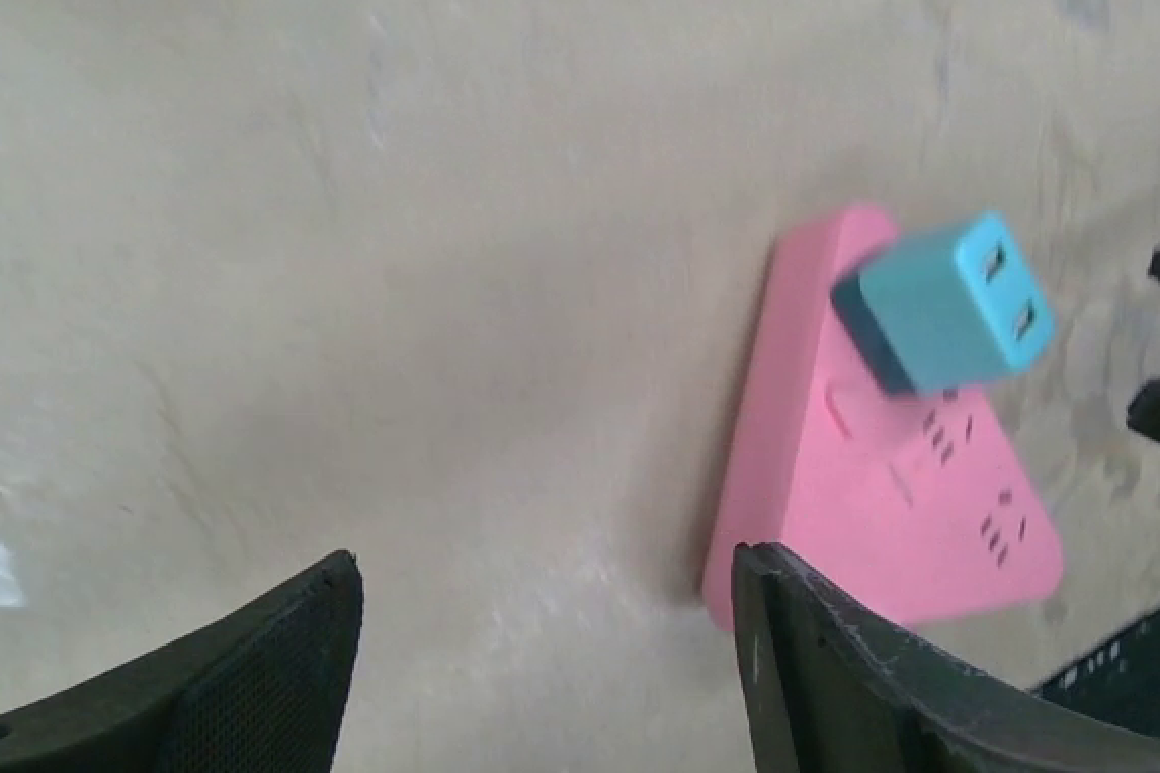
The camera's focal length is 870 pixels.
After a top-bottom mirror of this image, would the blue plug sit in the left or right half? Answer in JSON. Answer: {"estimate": "right"}
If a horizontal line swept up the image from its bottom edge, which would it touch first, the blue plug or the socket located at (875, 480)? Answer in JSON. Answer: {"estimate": "the socket"}
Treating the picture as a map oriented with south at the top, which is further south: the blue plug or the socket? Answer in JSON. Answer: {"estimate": "the blue plug"}
